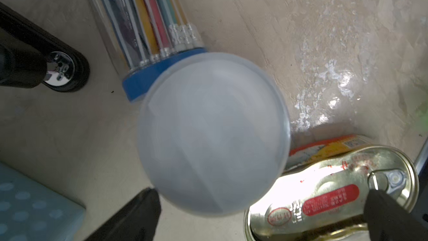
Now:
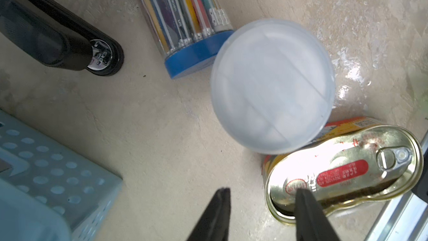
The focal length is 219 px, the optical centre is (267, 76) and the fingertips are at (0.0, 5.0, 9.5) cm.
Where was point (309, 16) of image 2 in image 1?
[294, 26]
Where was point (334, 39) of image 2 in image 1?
[321, 51]
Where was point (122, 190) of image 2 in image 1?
[85, 222]
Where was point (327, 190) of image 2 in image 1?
[314, 219]
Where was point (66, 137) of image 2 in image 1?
[21, 162]
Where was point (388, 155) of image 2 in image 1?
[381, 178]
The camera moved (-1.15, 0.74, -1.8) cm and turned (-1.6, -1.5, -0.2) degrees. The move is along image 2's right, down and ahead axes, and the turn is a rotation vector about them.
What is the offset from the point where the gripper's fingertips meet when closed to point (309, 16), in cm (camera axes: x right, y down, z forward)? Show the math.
Same point in image 1: (294, 26)
Lens distortion: small
Corrected for the turn = (294, 26) rotated by (1.6, 1.5, 0.2) degrees = (300, 19)
Disparity in x = 300 - 309 = -9 px, too small to triangulate
Depth ≈ 22.7 cm
Right of the camera ≈ 4.4 cm
Down from the camera ≈ -5.9 cm
From the fingertips = (right, down, depth) - fingertips = (4.4, -5.9, 22.7) - (0.0, 5.0, 9.5) = (4.4, -10.9, 13.2) cm
Would the fingertips close on that exact spot? no
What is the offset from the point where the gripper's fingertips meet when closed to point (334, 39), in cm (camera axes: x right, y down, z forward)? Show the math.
Same point in image 1: (321, 51)
Lens distortion: small
Corrected for the turn = (321, 51) rotated by (1.6, 1.5, 0.2) degrees = (327, 45)
Disparity in x = 327 - 334 = -7 px, too small to triangulate
Depth ≈ 23.0 cm
Right of the camera ≈ 7.1 cm
Down from the camera ≈ -3.7 cm
From the fingertips = (right, down, depth) - fingertips = (7.1, -3.7, 23.0) - (0.0, 5.0, 9.5) = (7.1, -8.7, 13.5) cm
Would the fingertips close on that exact spot? no
